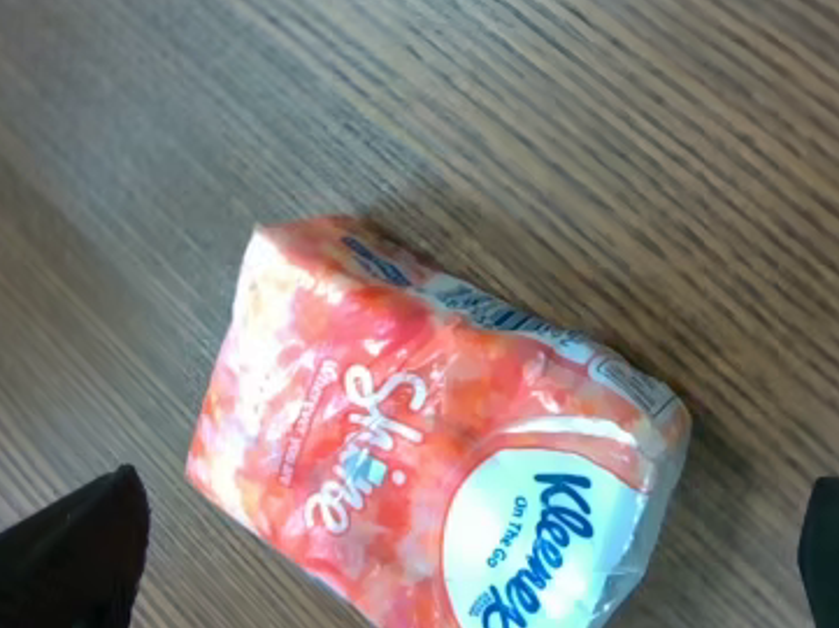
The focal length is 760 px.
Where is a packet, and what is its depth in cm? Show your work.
Location: (442, 447)
Endpoints: (219, 354), (642, 568)
Span in pixels = √((642 − 219)² + (568 − 354)²) = 474 px
Physical span ≈ 7.6 cm
Distance = focal length × physical span / span in pixels = 760 × 7.6 / 474 = 12.2 cm
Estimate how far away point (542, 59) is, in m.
0.125
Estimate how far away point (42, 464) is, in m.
0.190
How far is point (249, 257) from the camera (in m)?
0.124
